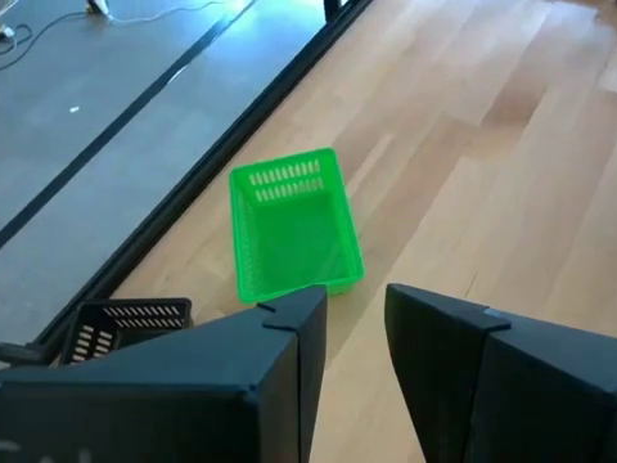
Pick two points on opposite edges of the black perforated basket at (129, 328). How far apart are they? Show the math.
Physical span ≈ 11.4 cm
Opposite edges: (68, 336), (190, 303)
Apparent span = √((190 − 68)² + (336 − 303)²) = 126 px
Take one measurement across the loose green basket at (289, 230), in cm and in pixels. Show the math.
Physical span ≈ 11.4 cm
Opposite edges: (232, 240), (351, 216)
Apparent span = √((351 − 232)² + (240 − 216)²) = 121 px
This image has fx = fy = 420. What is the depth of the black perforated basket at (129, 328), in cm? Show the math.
Depth = focal length × physical span ÷ apparent span = 420 × 11.4 ÷ 126 = 38.0 cm
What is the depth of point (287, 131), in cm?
52.4
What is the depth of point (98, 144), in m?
1.749
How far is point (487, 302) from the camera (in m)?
0.384
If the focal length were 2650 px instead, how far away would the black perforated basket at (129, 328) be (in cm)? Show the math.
Depth = focal length × physical span ÷ apparent span = 2650 × 11.4 ÷ 126 = 239.8 cm
